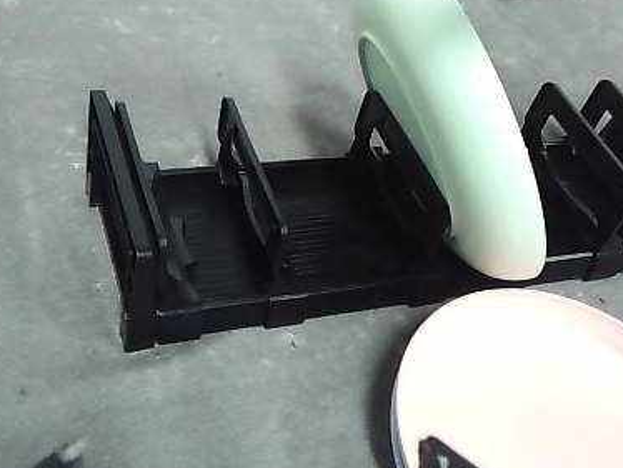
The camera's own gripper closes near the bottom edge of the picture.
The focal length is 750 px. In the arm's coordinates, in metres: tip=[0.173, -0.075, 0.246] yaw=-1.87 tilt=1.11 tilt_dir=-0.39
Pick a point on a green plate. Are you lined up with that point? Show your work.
Green plate: pixel (448, 107)
Spot straight below the gripper: below the picture
Offset right in the picture ≈ 0.101 m
Offset up in the picture ≈ 0.227 m
Picture right, in the arm's axes = (cos(yaw), sin(yaw)) = (cos(-1.87), sin(-1.87)) = (-0.295, -0.956)
Picture up, in the arm's axes = (-sin(yaw), cos(yaw)) = (0.956, -0.295)
Move = offset right · picture right + offset up · picture up = 0.101 · (-0.295, -0.956) + 0.227 · (0.956, -0.295) = (0.187, -0.164) m
New position = tip + move = (0.173, -0.075) + (0.187, -0.164) = (0.360, -0.239) m
Distance to move = √(0.187² + (-0.164)²) = 0.249 m
Lined up (within 0.02 m)? 0.249 ≥ 0.02, so no
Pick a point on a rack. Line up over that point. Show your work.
Rack: pixel (275, 234)
Spot straight below the gripper: below the picture
Offset right in the picture ≈ 0.037 m
Offset up in the picture ≈ 0.217 m
Picture right, in the arm's axes = (cos(yaw), sin(yaw)) = (cos(-1.87), sin(-1.87)) = (-0.295, -0.956)
Picture up, in the arm's axes = (-sin(yaw), cos(yaw)) = (0.956, -0.295)
Move = offset right · picture right + offset up · picture up = 0.037 · (-0.295, -0.956) + 0.217 · (0.956, -0.295) = (0.197, -0.099) m
New position = tip + move = (0.173, -0.075) + (0.197, -0.099) = (0.370, -0.174) m
Distance to move = √(0.197² + (-0.099)²) = 0.220 m
Lined up to begin with (within 0.02 m)? 0.220 ≥ 0.02, so no
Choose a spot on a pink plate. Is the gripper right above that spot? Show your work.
Pink plate: pixel (585, 440)
Spot straight below the gripper: below the picture
Offset right in the picture ≈ 0.219 m
Offset up in the picture ≈ 0.153 m
Picture right, in the arm's axes = (cos(yaw), sin(yaw)) = (cos(-1.87), sin(-1.87)) = (-0.295, -0.956)
Picture up, in the arm's axes = (-sin(yaw), cos(yaw)) = (0.956, -0.295)
Move = offset right · picture right + offset up · picture up = 0.219 · (-0.295, -0.956) + 0.153 · (0.956, -0.295) = (0.082, -0.254) m
New position = tip + move = (0.173, -0.075) + (0.082, -0.254) = (0.255, -0.329) m
Distance to move = √(0.082² + (-0.254)²) = 0.267 m
Lined up (within 0.02 m)? 0.267 ≥ 0.02, so no
